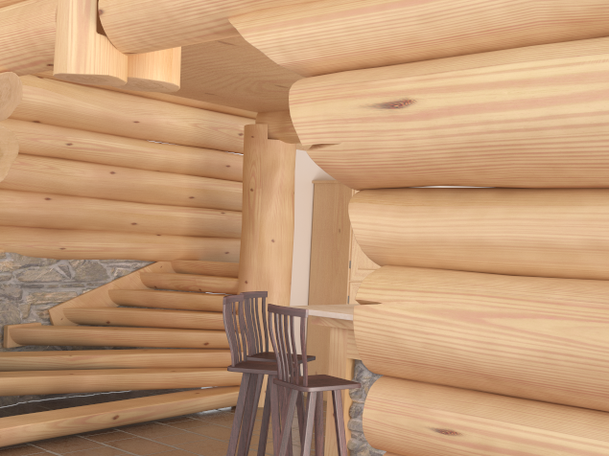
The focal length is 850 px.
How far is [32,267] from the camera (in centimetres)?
859

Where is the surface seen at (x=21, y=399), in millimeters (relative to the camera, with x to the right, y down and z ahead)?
(-2771, 1697, 8560)

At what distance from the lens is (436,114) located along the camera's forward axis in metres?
3.14

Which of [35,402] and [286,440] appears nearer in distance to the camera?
[286,440]

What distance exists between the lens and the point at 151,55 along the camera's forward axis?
5224mm

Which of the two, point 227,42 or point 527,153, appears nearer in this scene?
point 527,153

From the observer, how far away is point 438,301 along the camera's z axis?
314 centimetres

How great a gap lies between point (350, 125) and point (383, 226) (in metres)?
0.43

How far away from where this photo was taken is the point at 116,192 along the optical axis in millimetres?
9129

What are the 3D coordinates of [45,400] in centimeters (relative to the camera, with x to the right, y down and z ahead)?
(-258, 174, 869)

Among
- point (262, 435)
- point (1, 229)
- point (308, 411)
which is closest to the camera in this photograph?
point (308, 411)

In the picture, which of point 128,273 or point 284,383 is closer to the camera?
point 284,383

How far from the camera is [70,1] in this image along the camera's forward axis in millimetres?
4949

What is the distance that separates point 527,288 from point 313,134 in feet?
3.80

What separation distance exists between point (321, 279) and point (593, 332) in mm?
6687

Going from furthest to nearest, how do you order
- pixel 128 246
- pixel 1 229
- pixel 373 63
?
pixel 128 246, pixel 1 229, pixel 373 63

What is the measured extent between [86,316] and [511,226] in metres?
6.54

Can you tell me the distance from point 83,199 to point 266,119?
2.03m

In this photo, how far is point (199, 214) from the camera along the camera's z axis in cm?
989

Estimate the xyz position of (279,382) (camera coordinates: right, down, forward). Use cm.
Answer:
(-15, 95, 520)

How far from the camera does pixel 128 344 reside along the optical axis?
28.2 ft

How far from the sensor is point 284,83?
7.25 m

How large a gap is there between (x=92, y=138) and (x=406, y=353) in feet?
20.8
